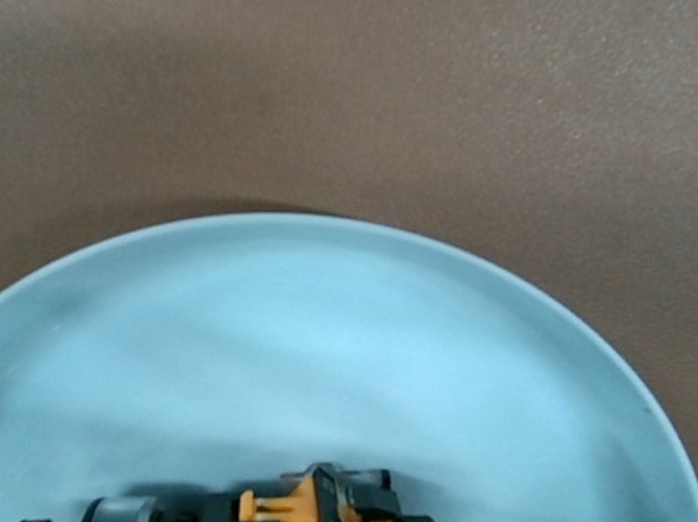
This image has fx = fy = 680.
Question: What distance is the spot at column 681, row 174 from the camera at in meters? Answer in a sentence.
Answer: The depth at the spot at column 681, row 174 is 0.143 m.

Question: Report the point-to-point distance between the spot at column 49, row 268 and the spot at column 342, row 56. Measure in meters. Answer in a sentence.
Answer: The direct distance between the spot at column 49, row 268 and the spot at column 342, row 56 works out to 0.068 m.

Question: How far away from the viewer does the spot at column 128, row 365 sit in meters? Answer in a sentence.
Answer: The depth of the spot at column 128, row 365 is 0.142 m.

Question: Give the depth of the spot at column 190, row 265 relative to the camera. Measure in meters. Answer in a sentence.
Answer: The range from the camera to the spot at column 190, row 265 is 0.135 m.

Question: Would you say the spot at column 342, row 56 lies more than 0.2 m from where the camera is? True or false?
Answer: false

